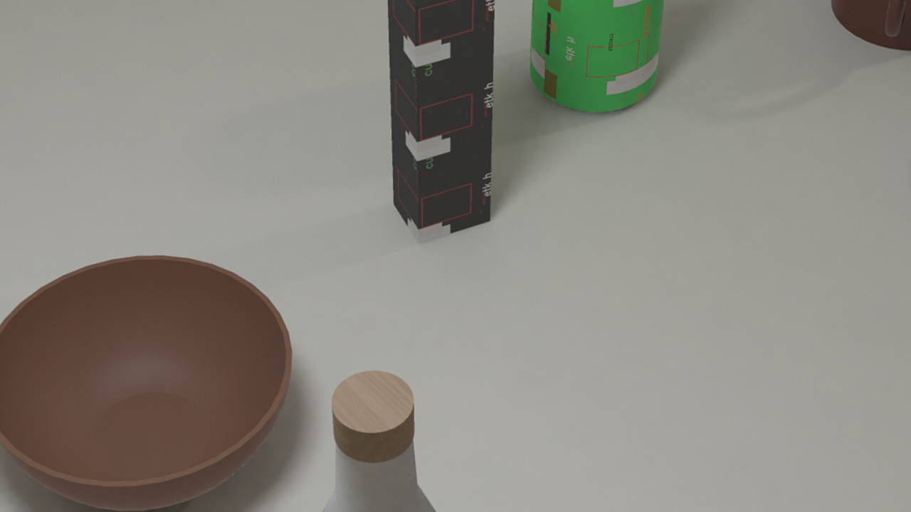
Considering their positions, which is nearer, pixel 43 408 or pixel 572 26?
pixel 43 408

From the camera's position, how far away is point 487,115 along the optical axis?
3.343ft

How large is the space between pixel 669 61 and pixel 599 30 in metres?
0.103

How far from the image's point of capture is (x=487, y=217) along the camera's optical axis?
3.521ft

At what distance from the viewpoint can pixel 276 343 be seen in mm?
944

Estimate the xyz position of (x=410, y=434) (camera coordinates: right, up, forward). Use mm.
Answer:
(-17, -65, 677)

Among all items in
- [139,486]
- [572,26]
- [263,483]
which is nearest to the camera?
[139,486]

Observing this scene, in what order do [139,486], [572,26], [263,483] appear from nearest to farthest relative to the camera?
1. [139,486]
2. [263,483]
3. [572,26]

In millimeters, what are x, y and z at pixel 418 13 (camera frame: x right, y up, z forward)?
(-19, 125, 949)

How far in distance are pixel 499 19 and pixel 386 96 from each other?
107 millimetres

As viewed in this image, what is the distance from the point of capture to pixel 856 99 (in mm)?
1157

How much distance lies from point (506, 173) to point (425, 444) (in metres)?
0.215

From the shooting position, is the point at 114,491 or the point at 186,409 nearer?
the point at 114,491

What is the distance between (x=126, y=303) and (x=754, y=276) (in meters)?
0.350

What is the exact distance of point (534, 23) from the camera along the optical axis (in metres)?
1.129

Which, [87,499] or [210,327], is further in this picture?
[210,327]

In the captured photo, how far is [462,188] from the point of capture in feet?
3.441

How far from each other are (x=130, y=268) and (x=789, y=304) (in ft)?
1.187

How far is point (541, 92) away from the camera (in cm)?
115.2

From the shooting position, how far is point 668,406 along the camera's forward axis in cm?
97.6

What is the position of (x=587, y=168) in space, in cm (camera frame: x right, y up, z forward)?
(7.9, 5.3, 111.1)

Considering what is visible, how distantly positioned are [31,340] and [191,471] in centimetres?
14.0

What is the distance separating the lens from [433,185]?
1037 millimetres
